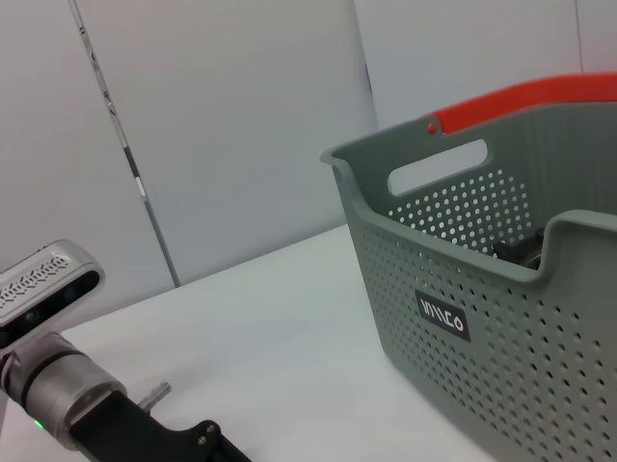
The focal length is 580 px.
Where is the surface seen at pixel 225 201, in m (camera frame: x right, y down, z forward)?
(-0.134, -0.047, 0.876)

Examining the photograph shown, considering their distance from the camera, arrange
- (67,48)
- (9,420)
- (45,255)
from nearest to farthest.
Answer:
1. (45,255)
2. (9,420)
3. (67,48)

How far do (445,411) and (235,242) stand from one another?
0.53 meters

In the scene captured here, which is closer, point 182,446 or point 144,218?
point 182,446

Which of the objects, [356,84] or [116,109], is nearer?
[116,109]

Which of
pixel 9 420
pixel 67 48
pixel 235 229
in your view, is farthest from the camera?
pixel 235 229

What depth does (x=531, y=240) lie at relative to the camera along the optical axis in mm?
563

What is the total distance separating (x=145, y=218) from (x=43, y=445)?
1.176 ft

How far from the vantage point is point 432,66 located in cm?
75.0

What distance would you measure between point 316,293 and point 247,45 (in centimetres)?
36.9

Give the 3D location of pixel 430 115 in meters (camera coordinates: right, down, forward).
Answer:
(0.108, -0.109, 0.545)

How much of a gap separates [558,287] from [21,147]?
0.71 metres

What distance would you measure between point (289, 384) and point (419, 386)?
13.8 cm

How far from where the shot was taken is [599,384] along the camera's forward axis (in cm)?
27.0

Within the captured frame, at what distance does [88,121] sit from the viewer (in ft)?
2.57

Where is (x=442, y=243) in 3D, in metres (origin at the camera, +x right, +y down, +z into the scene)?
(0.075, 0.006, 0.340)

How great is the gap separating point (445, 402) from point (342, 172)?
0.18 m

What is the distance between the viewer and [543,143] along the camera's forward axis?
1.848 ft

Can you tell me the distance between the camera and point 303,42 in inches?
33.66

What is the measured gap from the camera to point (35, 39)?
738mm

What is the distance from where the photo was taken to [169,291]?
87.8cm

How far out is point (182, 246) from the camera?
2.859 feet

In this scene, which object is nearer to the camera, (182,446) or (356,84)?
(182,446)
